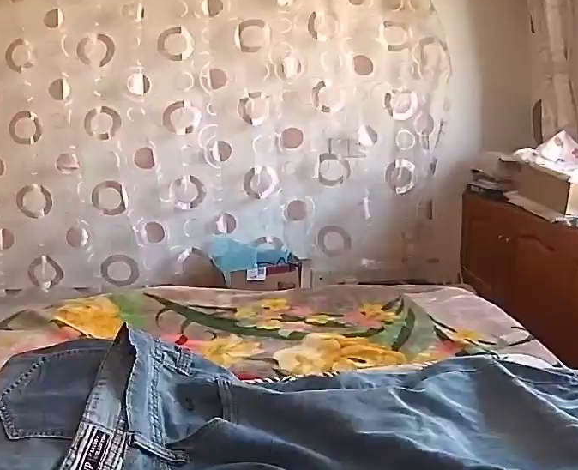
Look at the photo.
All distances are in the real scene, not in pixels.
Question: Measure how far point (325, 76) and point (274, 246) are from each other. Use a full sentence.
Answer: The direct distance between point (325, 76) and point (274, 246) works out to 2.5 ft.

Question: Say the depth of point (123, 201). Use a full sentence.
Answer: Point (123, 201) appears at a camera distance of 6.8 ft.

Question: Point (479, 268) is how far from the camera? Use a full sentence.
Answer: As far as I can tell, point (479, 268) is 7.3 ft from the camera.

Question: Find the depth of point (274, 246). Use a full sentence.
Answer: The distance from the camera to point (274, 246) is 7.3 ft.

Question: how about point (99, 86), is it farther than 3 ft from the camera
Reply YES or NO.
Answer: YES

Question: If I drew a straight line from point (123, 201) to point (44, 156), how long would it be? Use a full sentence.
Answer: Going straight from point (123, 201) to point (44, 156) covers 1.3 ft.

Question: I'm checking: point (325, 76) further than 5 ft from the camera? Reply YES or NO.
Answer: YES

Question: At what distance from the camera does point (177, 41) appear? Use a full sentence.
Answer: Point (177, 41) has a depth from the camera of 6.6 ft.

